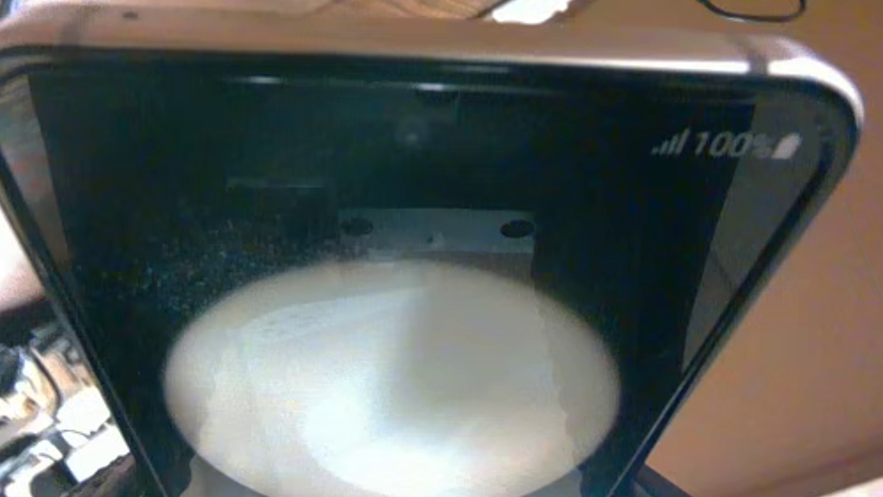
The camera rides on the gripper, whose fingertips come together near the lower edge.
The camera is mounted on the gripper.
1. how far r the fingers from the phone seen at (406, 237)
Around 5.0 centimetres, I'd say.
